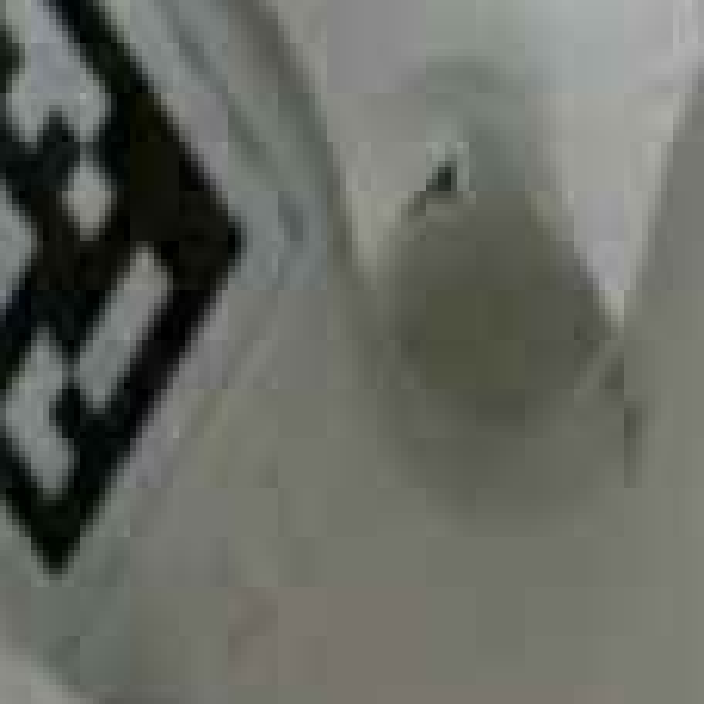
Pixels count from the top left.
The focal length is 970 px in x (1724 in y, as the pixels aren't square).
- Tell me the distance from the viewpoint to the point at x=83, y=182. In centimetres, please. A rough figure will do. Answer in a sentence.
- The point at x=83, y=182 appears at a camera distance of 6 cm.
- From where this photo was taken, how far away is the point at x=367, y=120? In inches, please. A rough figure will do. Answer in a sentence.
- The distance between the lens and the point at x=367, y=120 is 7 in.
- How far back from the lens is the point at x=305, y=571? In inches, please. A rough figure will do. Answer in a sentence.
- The distance between the lens and the point at x=305, y=571 is 3 in.
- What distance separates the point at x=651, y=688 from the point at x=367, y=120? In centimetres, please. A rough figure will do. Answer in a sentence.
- Measured in 3D, the distance from the point at x=651, y=688 to the point at x=367, y=120 is 11 cm.
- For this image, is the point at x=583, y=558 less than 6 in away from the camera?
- yep
